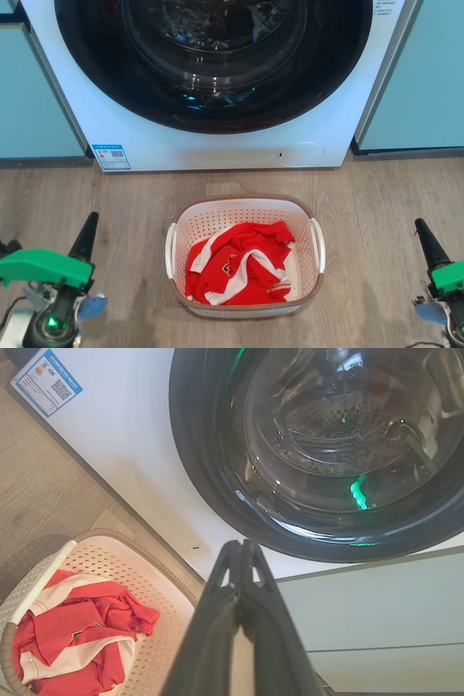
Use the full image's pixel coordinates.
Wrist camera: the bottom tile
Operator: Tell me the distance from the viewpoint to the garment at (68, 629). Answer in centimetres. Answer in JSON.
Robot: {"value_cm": 43.3}
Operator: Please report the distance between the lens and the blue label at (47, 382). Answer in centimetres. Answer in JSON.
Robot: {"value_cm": 45.9}
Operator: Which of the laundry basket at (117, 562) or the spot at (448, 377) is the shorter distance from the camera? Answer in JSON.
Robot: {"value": "spot at (448, 377)"}
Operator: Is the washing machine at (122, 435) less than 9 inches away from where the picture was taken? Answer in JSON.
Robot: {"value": false}
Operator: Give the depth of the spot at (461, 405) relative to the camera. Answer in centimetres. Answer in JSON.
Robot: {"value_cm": 34.3}
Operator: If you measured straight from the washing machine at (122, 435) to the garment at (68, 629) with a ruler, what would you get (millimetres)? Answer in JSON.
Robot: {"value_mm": 305}
